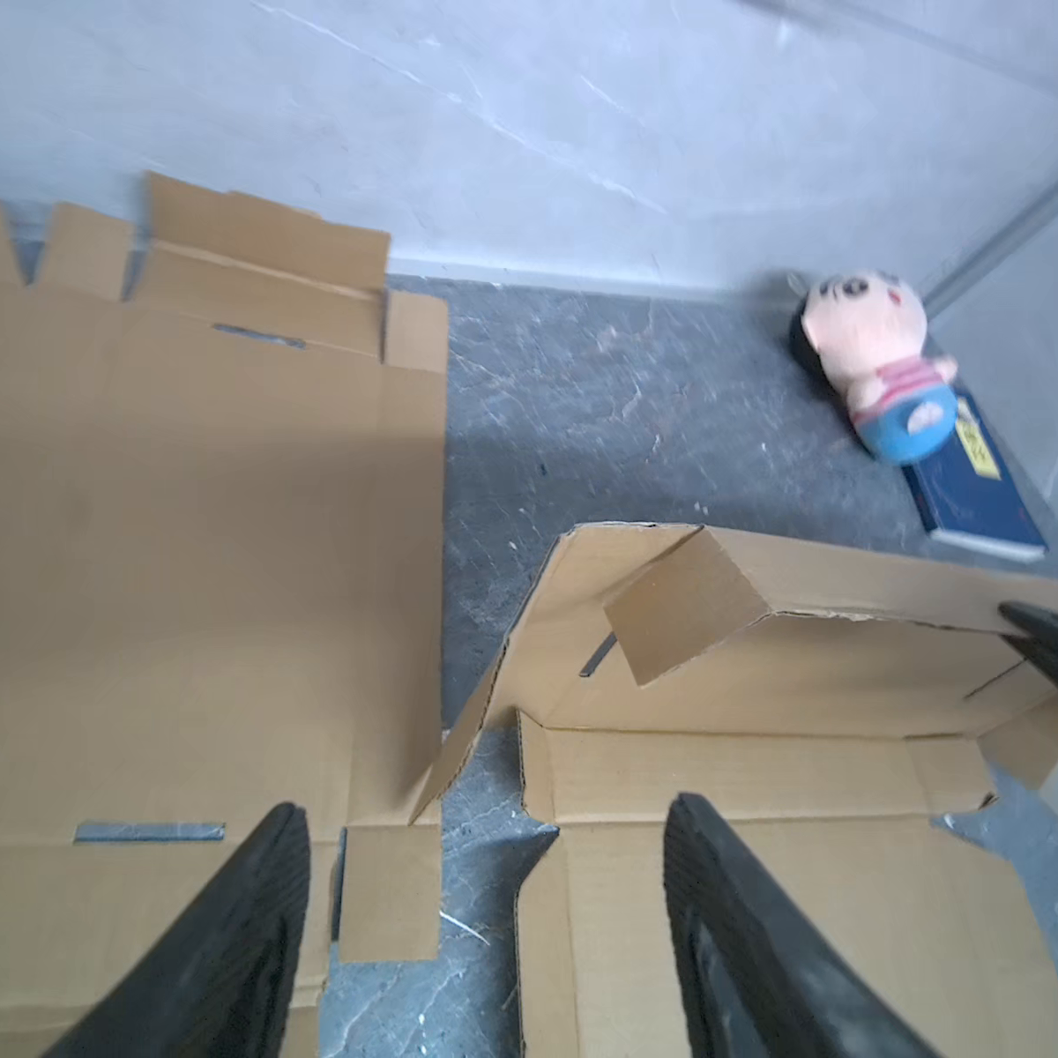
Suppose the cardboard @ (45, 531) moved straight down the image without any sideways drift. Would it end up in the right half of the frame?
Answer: no
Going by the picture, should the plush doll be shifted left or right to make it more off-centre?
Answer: right
